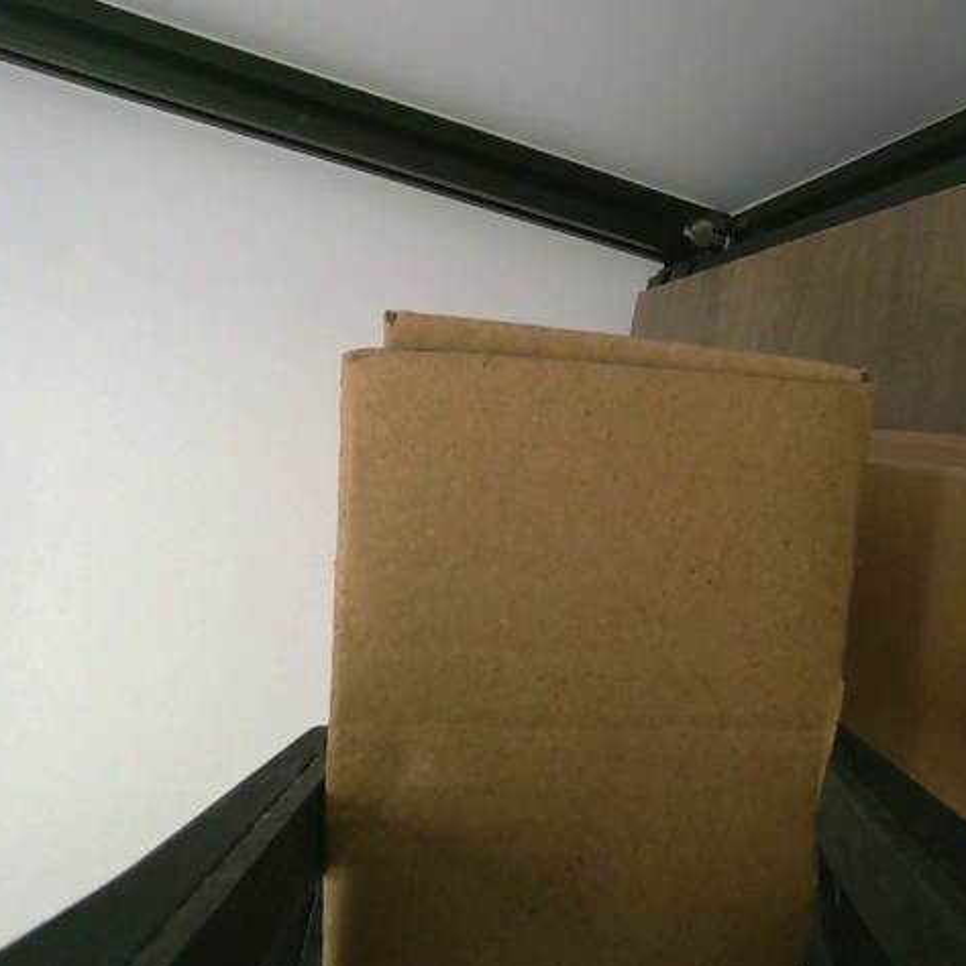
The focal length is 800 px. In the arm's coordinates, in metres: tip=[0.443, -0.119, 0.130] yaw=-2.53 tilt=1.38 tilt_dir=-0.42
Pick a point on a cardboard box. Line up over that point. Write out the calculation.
Cardboard box: at (598, 530)
Spot straight below the gripper: (958, 809)
Error right in the image ~ 0.033 m (measured in the arm's xy plane; from this camera angle, the point appears left of the landing spot)
Error up in the image ~ 0.014 m
Image right, in the arm's axes = (cos(yaw), sin(yaw)) = (cos(-2.53), sin(-2.53)) = (-0.819, -0.574)
Image up, in the arm's axes = (-sin(yaw), cos(yaw)) = (0.574, -0.819)
Move = error right * image right + error up * image up = 0.033 * (-0.819, -0.574) + 0.014 * (0.574, -0.819) = (-0.019, -0.030) m
New position = tip + move = (0.443, -0.119) + (-0.019, -0.030) = (0.424, -0.149) m
Length of the move = sqrt((-0.019)**2 + (-0.030)**2) = 0.036 m
Lined up already (within 0.02 m)? 0.036 >= 0.02, so no
